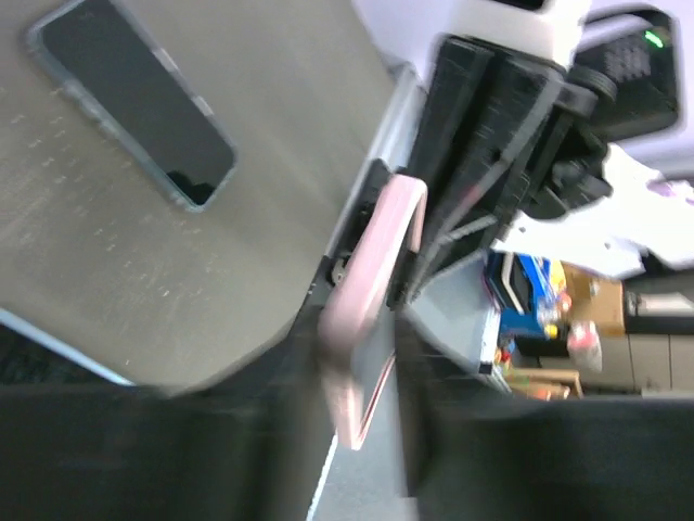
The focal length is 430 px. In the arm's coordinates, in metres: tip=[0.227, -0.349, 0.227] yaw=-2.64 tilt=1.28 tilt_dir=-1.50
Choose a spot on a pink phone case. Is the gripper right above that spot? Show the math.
Pink phone case: pixel (355, 303)
Spot straight below the gripper: (93, 327)
Gap right in the picture ≈ -0.022 m (measured parallel to the ground, though from here the point appears right of the landing spot)
Gap up in the picture ≈ 0.002 m
Picture right, in the arm's axes = (cos(yaw), sin(yaw)) = (cos(-2.64), sin(-2.64)) = (-0.877, -0.481)
Picture up, in the arm's axes = (-sin(yaw), cos(yaw)) = (0.481, -0.877)
Move = gap right · picture right + gap up · picture up = -0.022 · (-0.877, -0.481) + 0.002 · (0.481, -0.877) = (0.020, 0.009) m
Goal = tip + move = (0.227, -0.349) + (0.020, 0.009) = (0.247, -0.340) m
Length of the move = √(0.020² + 0.009²) = 0.022 m
Lined up (within 0.02 m)? 0.022 ≥ 0.02, so no
